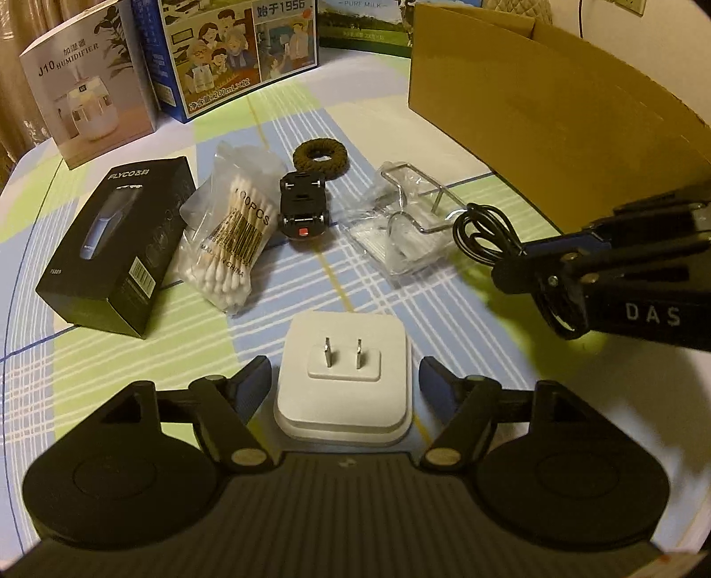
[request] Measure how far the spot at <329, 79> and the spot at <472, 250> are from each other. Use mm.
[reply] 345 millimetres
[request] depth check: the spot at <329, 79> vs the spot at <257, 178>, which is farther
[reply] The spot at <329, 79>.
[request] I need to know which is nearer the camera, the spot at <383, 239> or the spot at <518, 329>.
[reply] The spot at <518, 329>, by the look of it.
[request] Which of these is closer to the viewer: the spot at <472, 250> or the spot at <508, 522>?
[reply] The spot at <508, 522>, it seems.
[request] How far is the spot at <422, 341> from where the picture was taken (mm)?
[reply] Estimated at 180 millimetres.
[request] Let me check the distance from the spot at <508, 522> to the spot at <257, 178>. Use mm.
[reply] Around 217 millimetres.
